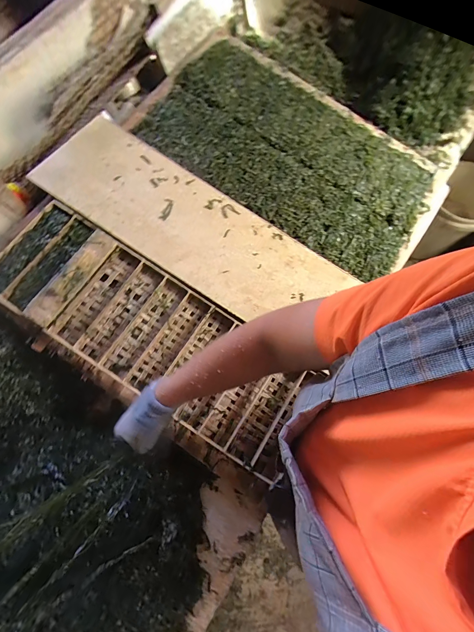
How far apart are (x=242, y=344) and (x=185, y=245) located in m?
0.365

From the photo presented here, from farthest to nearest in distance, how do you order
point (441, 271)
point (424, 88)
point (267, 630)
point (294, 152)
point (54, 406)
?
point (267, 630)
point (424, 88)
point (294, 152)
point (54, 406)
point (441, 271)

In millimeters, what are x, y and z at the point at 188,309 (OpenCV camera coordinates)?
(-105, -15, 638)

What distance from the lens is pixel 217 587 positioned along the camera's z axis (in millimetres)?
554

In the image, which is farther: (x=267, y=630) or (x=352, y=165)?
(x=267, y=630)

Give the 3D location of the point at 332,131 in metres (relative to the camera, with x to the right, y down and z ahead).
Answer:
(0.262, -0.503, 0.801)

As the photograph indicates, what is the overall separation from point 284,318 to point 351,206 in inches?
22.03

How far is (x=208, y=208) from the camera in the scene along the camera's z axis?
68.9cm

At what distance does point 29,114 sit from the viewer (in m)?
0.688

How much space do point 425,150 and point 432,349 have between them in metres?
1.051

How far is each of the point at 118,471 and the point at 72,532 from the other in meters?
0.108

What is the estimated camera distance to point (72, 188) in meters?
0.641

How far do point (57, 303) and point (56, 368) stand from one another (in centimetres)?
19.7

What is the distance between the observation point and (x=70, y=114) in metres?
0.702

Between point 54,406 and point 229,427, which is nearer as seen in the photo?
point 229,427

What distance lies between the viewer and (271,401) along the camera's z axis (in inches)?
24.62

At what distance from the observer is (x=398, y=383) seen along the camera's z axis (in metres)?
0.195

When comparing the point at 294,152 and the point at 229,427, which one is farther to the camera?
the point at 294,152

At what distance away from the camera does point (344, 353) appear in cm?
26.0

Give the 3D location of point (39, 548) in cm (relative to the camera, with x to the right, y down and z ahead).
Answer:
(-31.6, 37.3, 47.1)

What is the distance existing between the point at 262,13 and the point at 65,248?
1.080 meters

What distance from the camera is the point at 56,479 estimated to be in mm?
529

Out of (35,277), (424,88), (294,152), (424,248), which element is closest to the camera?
(35,277)
